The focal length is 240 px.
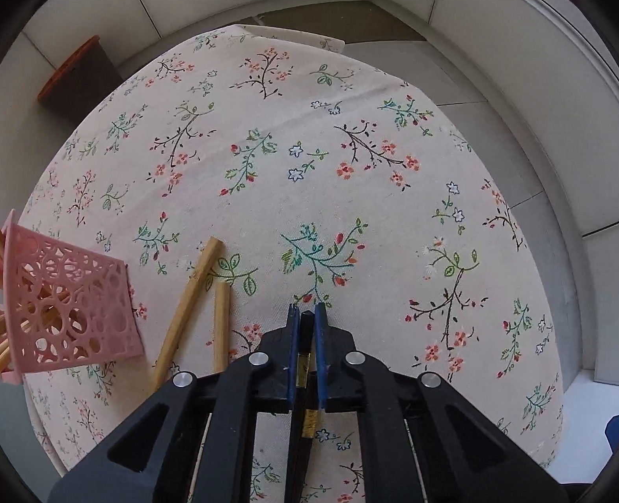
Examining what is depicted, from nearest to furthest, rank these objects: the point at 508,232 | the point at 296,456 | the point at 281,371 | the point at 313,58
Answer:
the point at 281,371
the point at 296,456
the point at 508,232
the point at 313,58

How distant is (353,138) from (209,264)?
11.8 cm

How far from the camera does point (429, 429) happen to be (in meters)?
0.050

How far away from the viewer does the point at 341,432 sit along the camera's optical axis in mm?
111

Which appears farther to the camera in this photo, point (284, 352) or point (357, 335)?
point (357, 335)

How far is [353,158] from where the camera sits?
14.2 centimetres

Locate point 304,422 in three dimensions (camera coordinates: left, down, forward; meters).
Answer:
(0.003, 0.091, 0.106)

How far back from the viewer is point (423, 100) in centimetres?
15.1

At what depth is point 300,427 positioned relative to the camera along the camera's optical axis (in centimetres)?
10.5

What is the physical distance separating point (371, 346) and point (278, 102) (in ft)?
0.571

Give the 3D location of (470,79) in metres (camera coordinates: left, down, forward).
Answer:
(-0.485, -0.518, 0.469)

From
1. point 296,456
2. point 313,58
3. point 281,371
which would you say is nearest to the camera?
point 281,371

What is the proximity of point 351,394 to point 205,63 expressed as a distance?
264 mm

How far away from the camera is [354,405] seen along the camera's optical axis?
67 mm

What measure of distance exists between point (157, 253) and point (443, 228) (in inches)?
7.11

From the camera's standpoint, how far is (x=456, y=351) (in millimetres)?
116

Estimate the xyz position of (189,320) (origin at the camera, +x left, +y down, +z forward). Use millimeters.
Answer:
(71, 41, 127)

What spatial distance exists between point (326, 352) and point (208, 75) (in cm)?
22.8

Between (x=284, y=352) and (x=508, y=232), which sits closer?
(x=284, y=352)

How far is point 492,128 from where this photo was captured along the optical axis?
44.1cm

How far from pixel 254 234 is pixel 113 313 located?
0.105 metres

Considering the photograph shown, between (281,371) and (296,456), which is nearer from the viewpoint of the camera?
(281,371)

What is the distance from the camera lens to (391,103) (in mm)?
151
